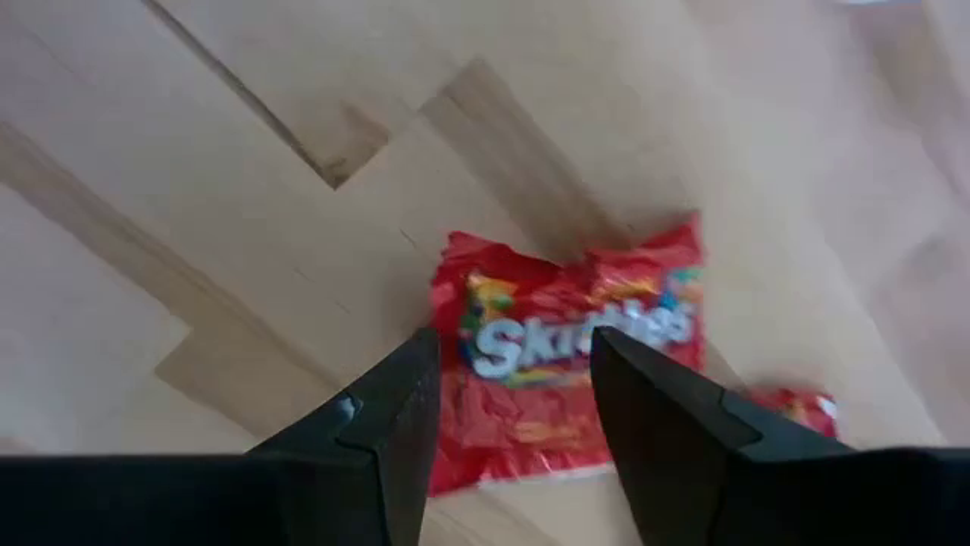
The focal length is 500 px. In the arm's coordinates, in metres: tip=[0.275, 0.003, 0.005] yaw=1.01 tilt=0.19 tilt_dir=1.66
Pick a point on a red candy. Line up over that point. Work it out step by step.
Red candy: pixel (520, 305)
Where the gripper would land: (527, 348)
Error right in the picture ≈ -0.002 m
Error up in the picture ≈ 0.011 m
Picture right, in the arm's axes = (cos(yaw), sin(yaw)) = (cos(1.01), sin(1.01)) = (0.532, 0.847)
Picture up, in the arm's axes = (-sin(yaw), cos(yaw)) = (-0.847, 0.532)
Move = error right * picture right + error up * picture up = -0.002 * (0.532, 0.847) + 0.011 * (-0.847, 0.532) = (-0.010, 0.004) m
Target = tip + move = (0.275, 0.003) + (-0.010, 0.004) = (0.265, 0.007) m
Length of the move = sqrt((-0.010)^2 + 0.004^2) = 0.011 m
Already lined up (within 0.02 m)? 0.011 < 0.02, so yes
